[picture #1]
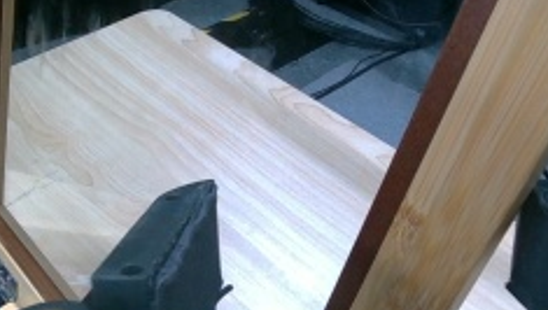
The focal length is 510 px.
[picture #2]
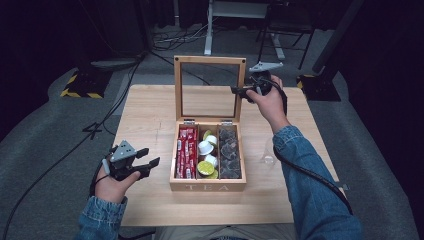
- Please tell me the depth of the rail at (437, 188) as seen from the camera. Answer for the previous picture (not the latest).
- 9.0 centimeters
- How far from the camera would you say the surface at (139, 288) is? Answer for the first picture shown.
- 6.8 centimeters
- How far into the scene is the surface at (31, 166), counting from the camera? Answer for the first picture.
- 23.4 centimeters
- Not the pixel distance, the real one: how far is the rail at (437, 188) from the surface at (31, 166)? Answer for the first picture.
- 19.8 centimeters
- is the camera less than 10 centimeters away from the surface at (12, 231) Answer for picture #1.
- no
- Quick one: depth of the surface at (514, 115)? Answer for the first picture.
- 8.0 centimeters
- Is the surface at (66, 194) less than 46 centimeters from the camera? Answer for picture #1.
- yes
